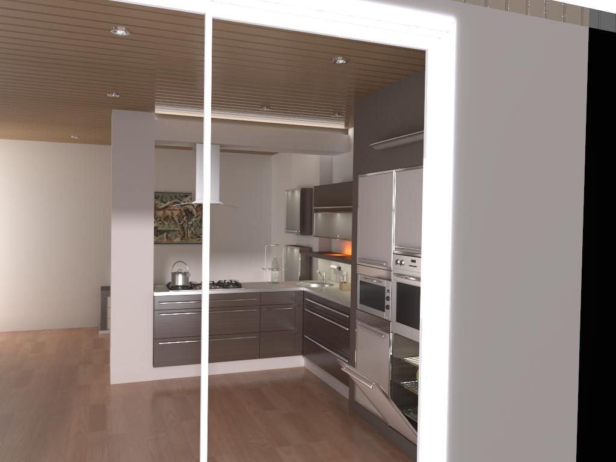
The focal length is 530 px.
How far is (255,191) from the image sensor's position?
8770mm

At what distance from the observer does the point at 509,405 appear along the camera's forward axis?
269 cm

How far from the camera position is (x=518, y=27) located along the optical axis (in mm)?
2638

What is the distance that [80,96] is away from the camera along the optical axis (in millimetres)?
4660

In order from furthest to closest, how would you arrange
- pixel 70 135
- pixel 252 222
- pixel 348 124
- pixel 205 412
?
1. pixel 252 222
2. pixel 70 135
3. pixel 348 124
4. pixel 205 412

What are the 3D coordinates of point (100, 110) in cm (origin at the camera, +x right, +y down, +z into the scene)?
(-206, -119, 530)

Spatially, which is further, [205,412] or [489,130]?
[489,130]

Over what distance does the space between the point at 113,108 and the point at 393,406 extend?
379 cm

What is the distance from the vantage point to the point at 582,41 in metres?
2.79

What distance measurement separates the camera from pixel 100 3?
102 inches

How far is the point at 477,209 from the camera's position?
2.58m

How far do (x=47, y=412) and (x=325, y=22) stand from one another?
3.97 m

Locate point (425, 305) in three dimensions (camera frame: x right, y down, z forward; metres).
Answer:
(0.56, 0.36, 2.55)

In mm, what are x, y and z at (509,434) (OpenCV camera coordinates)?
(1019, 1025, 2694)

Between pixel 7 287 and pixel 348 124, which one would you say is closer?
pixel 348 124

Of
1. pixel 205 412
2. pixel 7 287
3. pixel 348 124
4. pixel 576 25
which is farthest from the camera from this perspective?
pixel 7 287

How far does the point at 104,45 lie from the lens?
128 inches

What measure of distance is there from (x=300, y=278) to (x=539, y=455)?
4.20m

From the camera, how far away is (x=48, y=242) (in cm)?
768

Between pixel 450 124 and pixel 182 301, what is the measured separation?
367 centimetres

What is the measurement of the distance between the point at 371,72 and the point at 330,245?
10.3 feet

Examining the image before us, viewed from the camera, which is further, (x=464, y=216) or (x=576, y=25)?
(x=576, y=25)

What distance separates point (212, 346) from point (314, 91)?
282 centimetres
